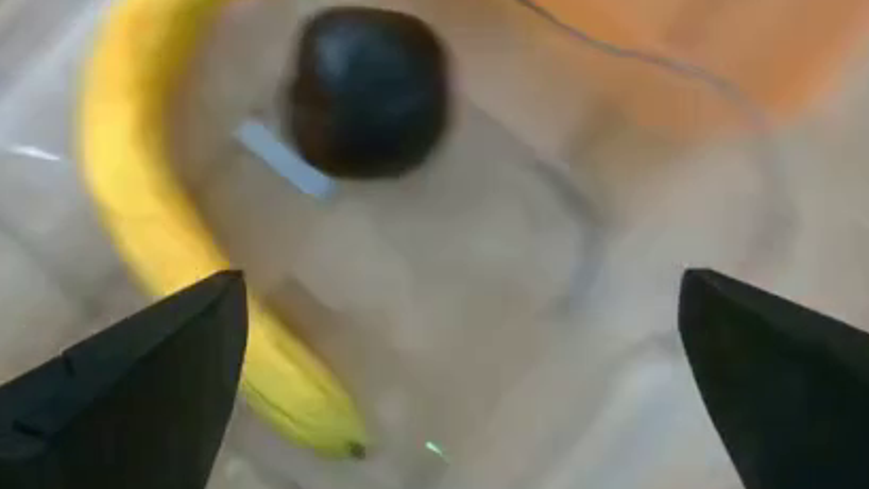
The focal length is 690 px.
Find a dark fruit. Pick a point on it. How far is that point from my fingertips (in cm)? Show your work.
Where the fingertips would meet: at (469, 294), depth ≈ 11.0 cm
Dark fruit: at (368, 94), depth ≈ 20.2 cm
Forward = object depth − fingertip depth = 20.2 − 11.0 = 9.2 cm
Right of the fingertips ≈ -2.1 cm
Down from the fingertips ≈ -4.2 cm
Straight-line distance = √(forward² + right² + down²) = √(9.2² + (-2.1)² + (-4.2)²) = 10.3 cm
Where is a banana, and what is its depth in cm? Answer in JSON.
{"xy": [298, 398], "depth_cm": 21.1}
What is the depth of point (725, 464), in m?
0.225
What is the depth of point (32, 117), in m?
0.262
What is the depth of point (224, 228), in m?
0.249
